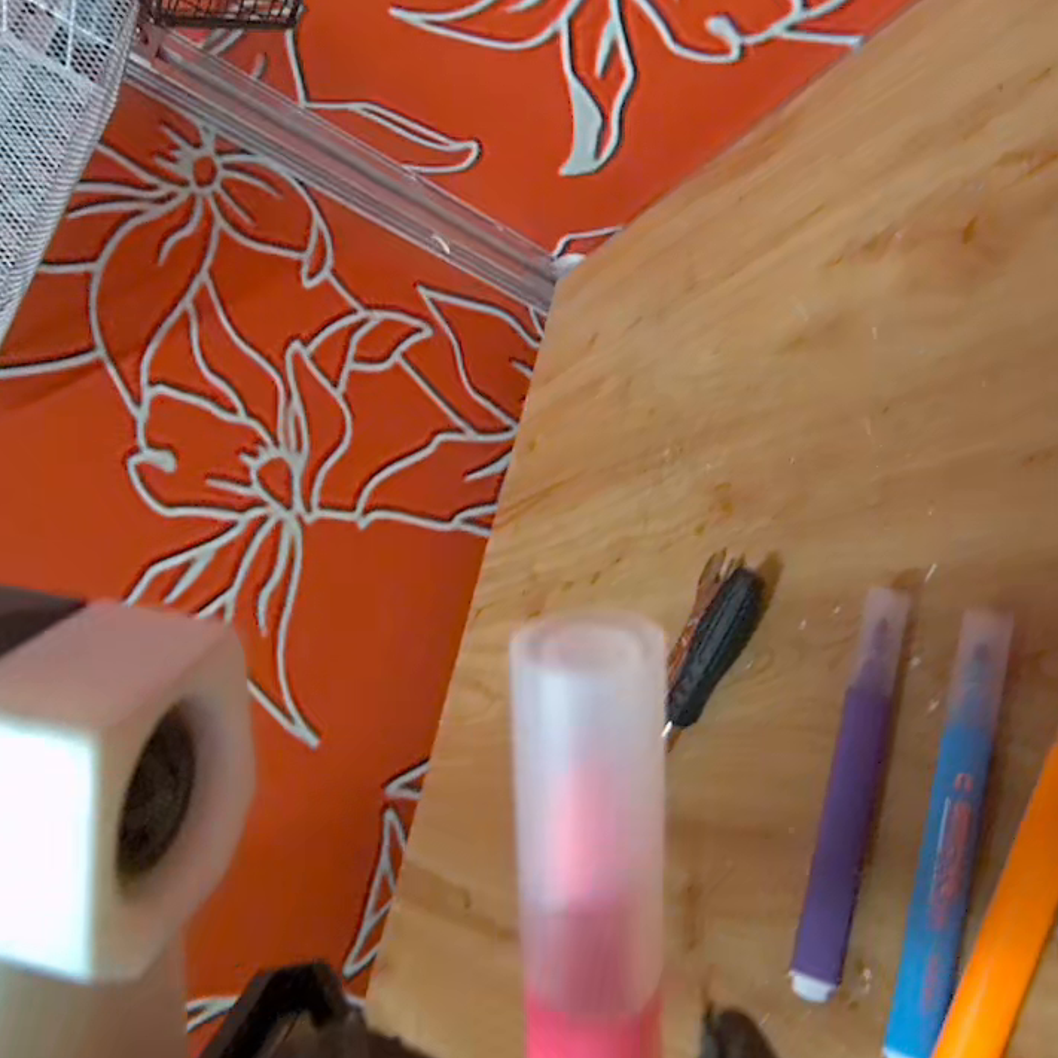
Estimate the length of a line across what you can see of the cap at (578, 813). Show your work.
Real span ≈ 1.4 cm
Edge pixels: (517, 813), (662, 813)
Span in pixels = 662 − 517 = 145 px
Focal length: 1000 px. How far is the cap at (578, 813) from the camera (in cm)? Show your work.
Depth = focal length × real span / span in pixels = 1000 × 1.4 / 145 = 9.7 cm
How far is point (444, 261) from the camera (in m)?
0.847
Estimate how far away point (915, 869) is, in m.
0.325
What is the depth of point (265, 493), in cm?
73.9
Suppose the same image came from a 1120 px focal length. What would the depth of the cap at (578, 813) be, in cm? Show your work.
Depth = focal length × real span / span in pixels = 1120 × 1.4 / 145 = 10.8 cm
